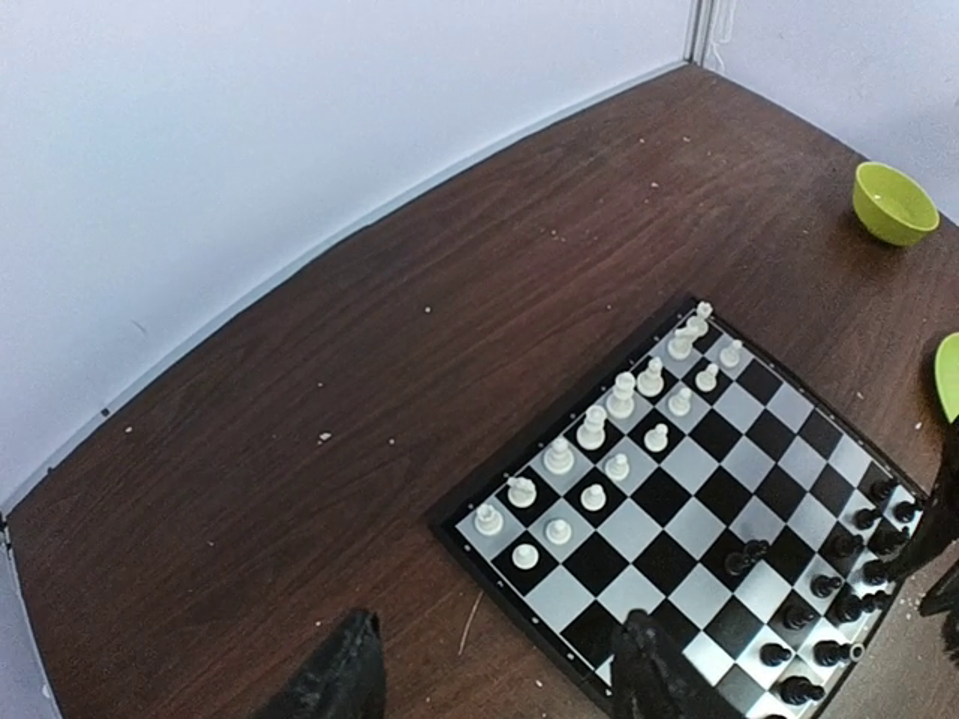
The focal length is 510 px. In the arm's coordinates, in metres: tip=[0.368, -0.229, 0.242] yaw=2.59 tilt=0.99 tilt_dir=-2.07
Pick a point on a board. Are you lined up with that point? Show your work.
Board: at (705, 495)
Where the gripper would land if lowered vertically: (527, 653)
Error right in the image: about 0.122 m
Error up in the image: about 0.096 m
Image right, in the arm's axes = (cos(yaw), sin(yaw)) = (cos(2.59), sin(2.59)) = (-0.852, 0.524)
Image up, in the arm's axes = (-sin(yaw), cos(yaw)) = (-0.524, -0.852)
Move = error right * image right + error up * image up = 0.122 * (-0.852, 0.524) + 0.096 * (-0.524, -0.852) = (-0.154, -0.018) m
Goal = tip + move = (0.368, -0.229) + (-0.154, -0.018) = (0.214, -0.247) m
Length of the move = sqrt((-0.154)^2 + (-0.018)^2) = 0.155 m
Lined up (within 0.02 m)? 0.155 >= 0.02, so no
